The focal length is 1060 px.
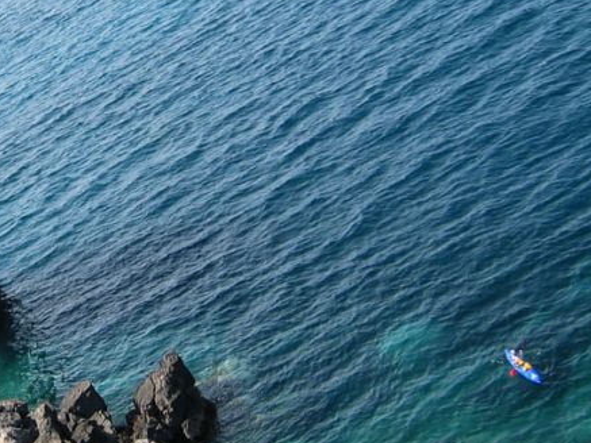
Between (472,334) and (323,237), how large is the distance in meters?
12.5

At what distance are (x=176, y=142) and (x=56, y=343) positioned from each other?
69.8 ft

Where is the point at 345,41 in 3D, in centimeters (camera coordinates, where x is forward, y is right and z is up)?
(7791, 344, 1287)

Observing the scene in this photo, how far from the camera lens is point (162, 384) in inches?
1869

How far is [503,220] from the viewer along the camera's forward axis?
175ft

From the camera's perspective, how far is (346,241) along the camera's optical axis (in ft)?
186

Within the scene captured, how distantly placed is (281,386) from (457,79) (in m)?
26.1

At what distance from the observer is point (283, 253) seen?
57605 mm

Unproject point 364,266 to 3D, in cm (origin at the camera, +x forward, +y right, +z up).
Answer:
(5420, 339, -230)

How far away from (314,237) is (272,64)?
25.5 meters

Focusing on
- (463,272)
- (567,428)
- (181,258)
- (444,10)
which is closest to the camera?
(567,428)

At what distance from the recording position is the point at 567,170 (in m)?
54.9

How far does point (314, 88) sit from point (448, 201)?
66.1ft

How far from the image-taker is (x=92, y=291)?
6160 cm

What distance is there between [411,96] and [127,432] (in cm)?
2937

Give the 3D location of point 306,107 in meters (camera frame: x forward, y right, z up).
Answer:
(71.62, 0.62, 7.55)

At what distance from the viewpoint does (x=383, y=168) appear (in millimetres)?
61338

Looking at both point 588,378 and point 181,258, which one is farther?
point 181,258

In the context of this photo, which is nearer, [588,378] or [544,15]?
[588,378]

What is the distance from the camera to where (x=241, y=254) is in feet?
194

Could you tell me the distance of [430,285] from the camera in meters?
51.4

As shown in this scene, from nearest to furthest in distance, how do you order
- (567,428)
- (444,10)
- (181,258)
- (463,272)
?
(567,428) → (463,272) → (181,258) → (444,10)

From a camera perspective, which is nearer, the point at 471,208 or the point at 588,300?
the point at 588,300
